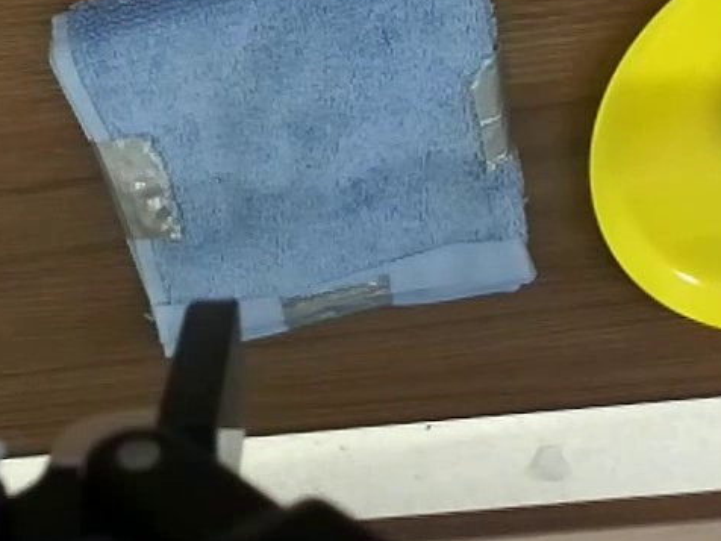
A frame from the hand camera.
ok so point (565,493) and point (114,215), which one is further away from the camera in this shot
Answer:
Point (565,493).
depth from camera for point (536,134)
A rough figure will do.
Answer:
0.46 metres.
Work out how far point (194,137) is from the camera's viewpoint. A rough figure will do.
Answer:
0.43 metres.
